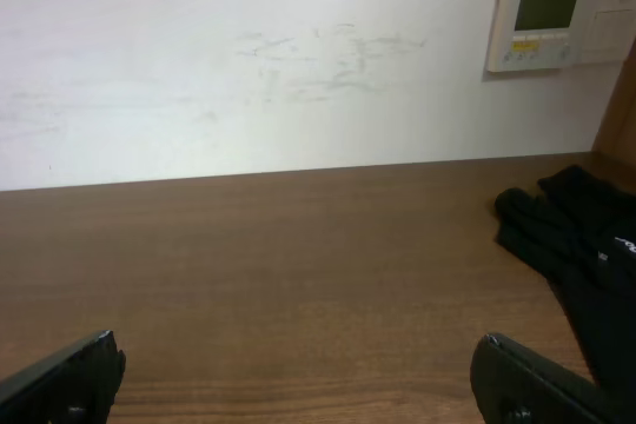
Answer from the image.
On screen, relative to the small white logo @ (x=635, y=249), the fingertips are lower.
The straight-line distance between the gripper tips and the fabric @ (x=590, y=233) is 44.6 cm.
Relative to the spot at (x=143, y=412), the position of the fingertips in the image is higher.
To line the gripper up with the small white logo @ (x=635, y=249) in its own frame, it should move 33.1 cm right and 11.7 cm down.
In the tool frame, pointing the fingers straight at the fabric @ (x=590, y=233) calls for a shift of 31.6 cm right and 12.1 cm down.
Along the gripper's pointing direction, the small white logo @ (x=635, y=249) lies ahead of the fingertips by 25.2 cm.
